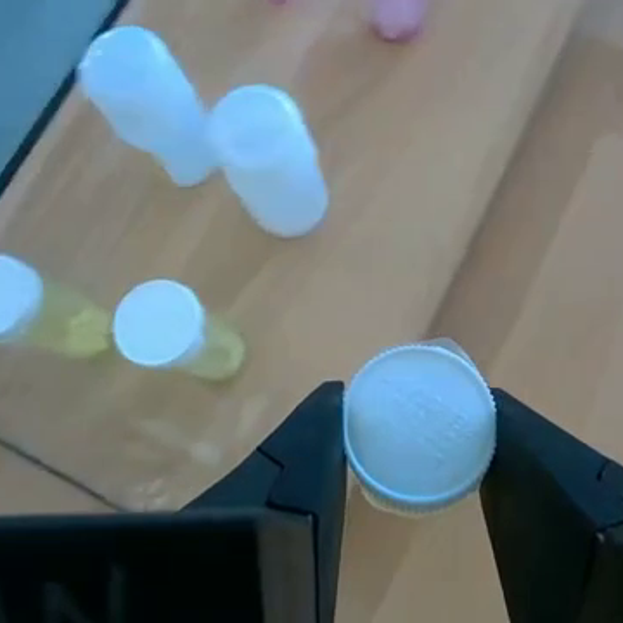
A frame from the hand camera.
Prompt: Suppose the frame were flipped horizontally; would the yellow bottle at (9, 308) then be rightward of the small white cylindrical bottle at (135, 85)?
Response: yes

Prompt: On a slide of this picture viewed from its reverse side, which way from the small white cylindrical bottle at (135, 85) is the yellow bottle at (9, 308), right or left?
Response: right

